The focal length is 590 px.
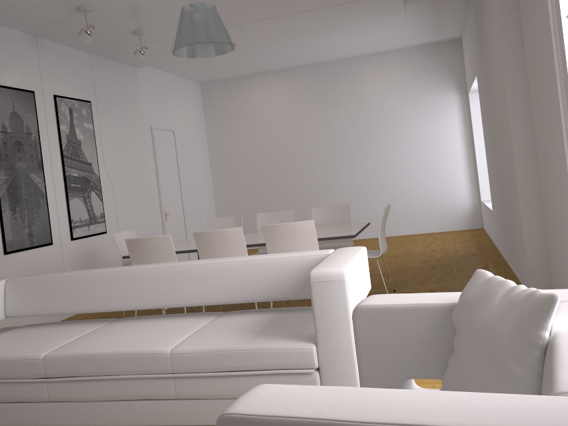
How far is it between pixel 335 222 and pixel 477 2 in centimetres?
308

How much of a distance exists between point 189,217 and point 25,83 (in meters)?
4.73

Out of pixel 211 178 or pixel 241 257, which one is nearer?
pixel 241 257

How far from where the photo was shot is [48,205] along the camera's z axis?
268 inches

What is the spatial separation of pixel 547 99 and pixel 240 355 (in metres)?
3.07

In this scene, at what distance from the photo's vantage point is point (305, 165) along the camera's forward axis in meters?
11.6

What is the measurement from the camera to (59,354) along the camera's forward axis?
3177 mm

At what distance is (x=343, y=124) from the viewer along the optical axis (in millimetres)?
11383

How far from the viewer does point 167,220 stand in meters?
10.0

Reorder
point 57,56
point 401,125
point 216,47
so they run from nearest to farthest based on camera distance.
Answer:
point 216,47 < point 57,56 < point 401,125

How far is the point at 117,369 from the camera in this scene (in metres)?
3.08

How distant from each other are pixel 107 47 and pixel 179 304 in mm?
5168

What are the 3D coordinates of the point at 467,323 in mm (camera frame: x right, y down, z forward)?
(540, 324, 1766)

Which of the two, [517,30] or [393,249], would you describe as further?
[393,249]

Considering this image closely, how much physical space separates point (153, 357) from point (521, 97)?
12.9 feet

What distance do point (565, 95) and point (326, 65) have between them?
7.96m

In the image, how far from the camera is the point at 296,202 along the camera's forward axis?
38.6 feet

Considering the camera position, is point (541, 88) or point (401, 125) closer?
point (541, 88)

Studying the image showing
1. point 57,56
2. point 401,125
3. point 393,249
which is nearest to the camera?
point 57,56

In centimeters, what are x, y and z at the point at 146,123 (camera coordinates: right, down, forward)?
(-226, -148, 964)

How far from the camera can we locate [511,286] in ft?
5.64

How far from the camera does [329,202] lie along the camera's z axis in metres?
11.6

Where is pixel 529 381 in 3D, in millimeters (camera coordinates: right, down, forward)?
(598, 409, 1469)
